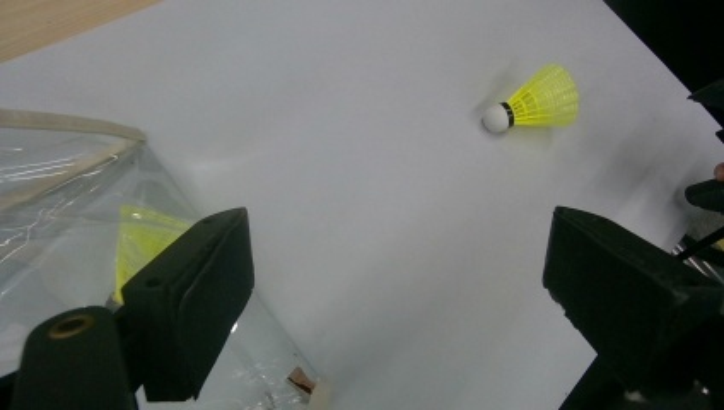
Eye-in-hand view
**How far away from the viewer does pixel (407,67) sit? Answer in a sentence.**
The distance between the lens and pixel (407,67) is 37.4cm.

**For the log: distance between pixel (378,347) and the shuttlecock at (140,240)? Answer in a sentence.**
The segment joining pixel (378,347) and the shuttlecock at (140,240) has a length of 19.6cm.

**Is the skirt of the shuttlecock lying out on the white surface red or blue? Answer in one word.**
Yellow

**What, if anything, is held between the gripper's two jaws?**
Nothing, the jaws are open

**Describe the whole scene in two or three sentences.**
Two dark gripper jaws are spread apart over a smooth white surface. A bright yellow shuttlecock with a white tip lies toward the upper right. On the left is a clear plastic bag or container with beige edging, and something bright yellow is visible through it.

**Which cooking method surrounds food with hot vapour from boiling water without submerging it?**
Steaming

